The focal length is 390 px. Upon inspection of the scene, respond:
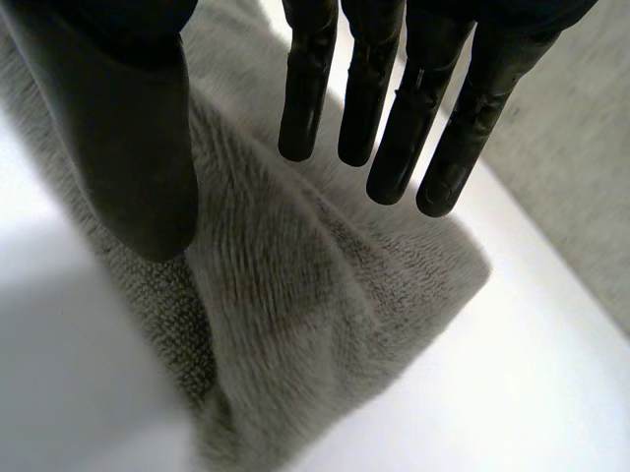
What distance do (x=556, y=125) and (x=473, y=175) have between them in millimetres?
136

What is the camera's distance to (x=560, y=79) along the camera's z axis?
511mm

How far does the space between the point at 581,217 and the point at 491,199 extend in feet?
0.46

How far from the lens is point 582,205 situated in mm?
527

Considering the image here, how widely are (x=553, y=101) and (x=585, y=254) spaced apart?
8.50 inches

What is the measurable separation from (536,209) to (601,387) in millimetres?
282

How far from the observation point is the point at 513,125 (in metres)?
0.56

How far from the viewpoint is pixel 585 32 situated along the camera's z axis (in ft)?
1.59

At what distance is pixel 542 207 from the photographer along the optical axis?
1.825 ft

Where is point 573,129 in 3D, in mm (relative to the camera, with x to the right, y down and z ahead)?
(351, -139, 515)

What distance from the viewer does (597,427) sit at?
0.30m

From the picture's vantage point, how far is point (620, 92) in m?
0.48

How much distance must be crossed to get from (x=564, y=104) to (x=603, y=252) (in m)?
0.21

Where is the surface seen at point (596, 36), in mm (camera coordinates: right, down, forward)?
(356, -245, 481)

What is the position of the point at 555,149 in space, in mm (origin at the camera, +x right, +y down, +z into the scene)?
(338, -115, 532)

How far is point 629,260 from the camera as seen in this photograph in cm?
51.1

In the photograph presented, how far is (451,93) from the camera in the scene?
59.0 cm
